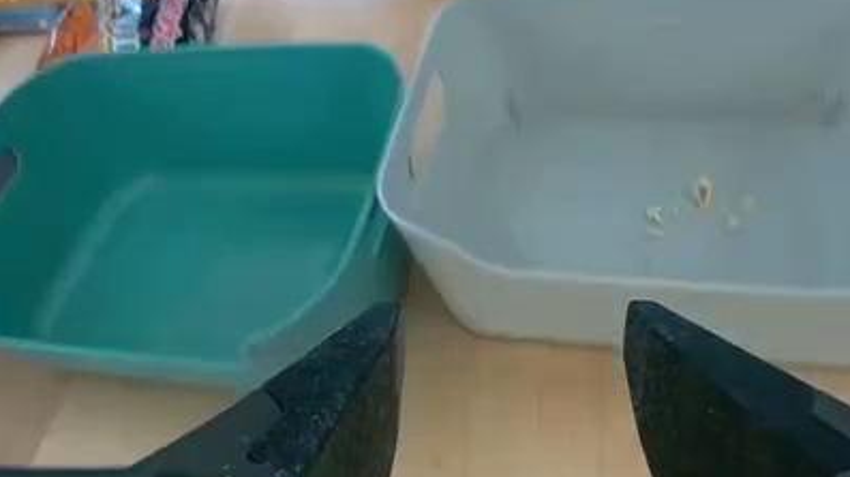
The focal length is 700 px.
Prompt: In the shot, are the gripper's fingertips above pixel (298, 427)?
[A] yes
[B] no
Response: A

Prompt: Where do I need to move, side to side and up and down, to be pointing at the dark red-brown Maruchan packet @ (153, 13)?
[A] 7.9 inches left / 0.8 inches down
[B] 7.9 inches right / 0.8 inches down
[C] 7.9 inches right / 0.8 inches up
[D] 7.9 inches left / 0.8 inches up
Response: D

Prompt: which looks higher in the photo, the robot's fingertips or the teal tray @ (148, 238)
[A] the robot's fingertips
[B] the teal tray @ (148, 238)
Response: B

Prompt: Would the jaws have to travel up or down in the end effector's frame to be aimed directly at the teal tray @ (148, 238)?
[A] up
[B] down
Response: B

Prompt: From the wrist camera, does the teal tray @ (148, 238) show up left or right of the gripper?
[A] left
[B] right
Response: A

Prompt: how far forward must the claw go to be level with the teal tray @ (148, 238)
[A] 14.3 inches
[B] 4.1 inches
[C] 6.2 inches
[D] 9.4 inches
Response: D

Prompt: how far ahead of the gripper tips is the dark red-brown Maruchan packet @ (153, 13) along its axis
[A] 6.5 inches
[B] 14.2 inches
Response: B

